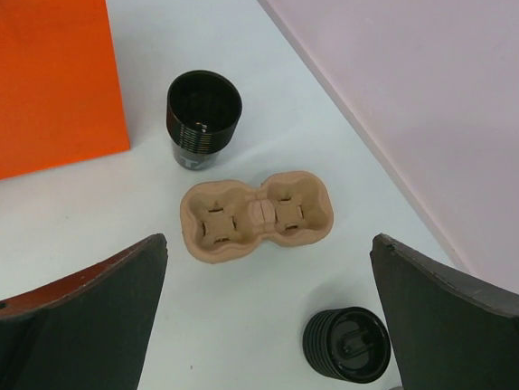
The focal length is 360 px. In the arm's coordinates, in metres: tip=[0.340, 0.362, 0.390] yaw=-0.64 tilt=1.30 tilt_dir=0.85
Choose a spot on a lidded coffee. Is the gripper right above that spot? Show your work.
Lidded coffee: at (346, 344)
Where the gripper would land: (192, 316)
Offset right in the picture ≈ 0.193 m
Offset up in the picture ≈ -0.035 m
Picture right, in the arm's axes = (cos(yaw), sin(yaw)) = (cos(-0.64), sin(-0.64)) = (0.802, -0.597)
Picture up, in the arm's axes = (-sin(yaw), cos(yaw)) = (0.597, 0.802)
Move = offset right × picture right + offset up × picture up = 0.193 × (0.802, -0.597) + (-0.035) × (0.597, 0.802) = (0.134, -0.143) m
Goal = tip + move = (0.340, 0.362) + (0.134, -0.143) = (0.474, 0.219) m
Length of the move = √(0.134² + (-0.143)²) = 0.196 m
Lined up (within 0.02 m)? 0.196 ≥ 0.02, so no
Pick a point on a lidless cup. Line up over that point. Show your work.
Lidless cup: at (203, 118)
Where the gripper would land: (192, 316)
Offset right in the picture ≈ -0.013 m (as if seen from straight overhead; perspective puts the point's pixel right of the landing spot)
Offset up in the picture ≈ 0.262 m
Picture right, in the arm's axes = (cos(yaw), sin(yaw)) = (cos(-0.64), sin(-0.64)) = (0.802, -0.597)
Picture up, in the arm's axes = (-sin(yaw), cos(yaw)) = (0.597, 0.802)
Move = offset right × picture right + offset up × picture up = -0.013 × (0.802, -0.597) + 0.262 × (0.597, 0.802) = (0.146, 0.218) m
Goal = tip + move = (0.340, 0.362) + (0.146, 0.218) = (0.486, 0.580) m
Length of the move = √(0.146² + 0.218²) = 0.262 m
Lined up to begin with (within 0.02 m)? 0.262 ≥ 0.02, so no
